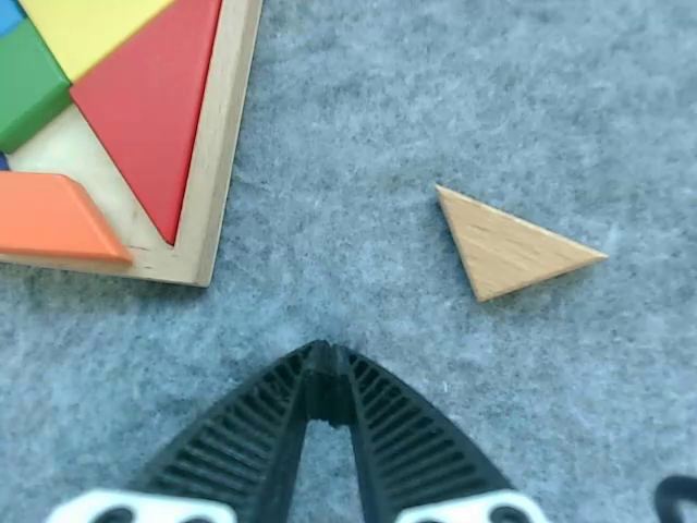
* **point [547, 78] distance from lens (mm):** 141
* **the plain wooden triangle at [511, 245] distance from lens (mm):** 127
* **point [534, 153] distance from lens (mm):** 138
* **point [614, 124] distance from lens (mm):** 135
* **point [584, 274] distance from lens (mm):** 131
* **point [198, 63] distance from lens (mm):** 156
